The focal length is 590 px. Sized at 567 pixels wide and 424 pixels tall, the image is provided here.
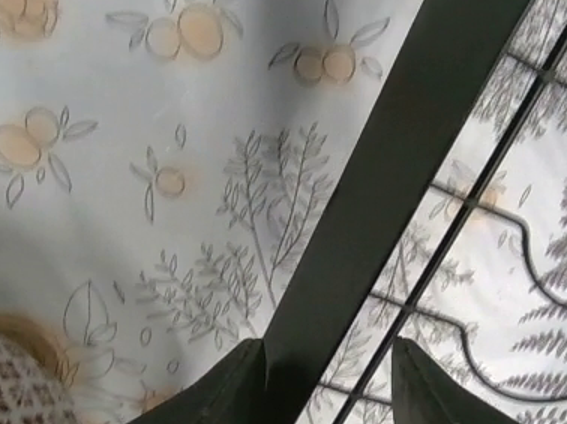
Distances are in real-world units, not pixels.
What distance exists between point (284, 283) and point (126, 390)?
71 mm

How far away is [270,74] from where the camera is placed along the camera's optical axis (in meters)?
0.163

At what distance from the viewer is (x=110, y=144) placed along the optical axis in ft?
0.561

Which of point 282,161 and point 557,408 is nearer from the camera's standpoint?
point 282,161

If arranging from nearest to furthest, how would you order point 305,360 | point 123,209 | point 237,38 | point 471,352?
point 305,360, point 237,38, point 123,209, point 471,352

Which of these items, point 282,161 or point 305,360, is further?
point 282,161

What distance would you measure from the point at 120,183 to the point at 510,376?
153 millimetres

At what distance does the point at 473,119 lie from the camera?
168mm

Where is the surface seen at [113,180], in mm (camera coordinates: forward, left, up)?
(175, 49, 9)

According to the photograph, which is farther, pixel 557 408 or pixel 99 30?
pixel 557 408

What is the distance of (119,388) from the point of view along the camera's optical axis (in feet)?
0.685

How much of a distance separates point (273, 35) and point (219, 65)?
16mm

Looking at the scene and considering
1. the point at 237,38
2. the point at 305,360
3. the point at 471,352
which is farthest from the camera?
the point at 471,352

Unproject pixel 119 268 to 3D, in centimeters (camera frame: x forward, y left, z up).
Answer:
(18.8, 5.1, -1.8)

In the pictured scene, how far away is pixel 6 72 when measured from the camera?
163mm

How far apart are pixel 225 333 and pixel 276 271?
0.030m

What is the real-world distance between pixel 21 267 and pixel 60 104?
5.5 centimetres

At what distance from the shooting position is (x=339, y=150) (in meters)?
0.172

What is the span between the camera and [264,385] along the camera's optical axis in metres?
0.135

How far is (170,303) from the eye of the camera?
0.194 m

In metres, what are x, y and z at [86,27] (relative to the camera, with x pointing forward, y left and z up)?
(0.158, 0.049, 0.046)

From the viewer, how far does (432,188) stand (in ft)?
0.582

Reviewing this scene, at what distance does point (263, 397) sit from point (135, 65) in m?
0.092
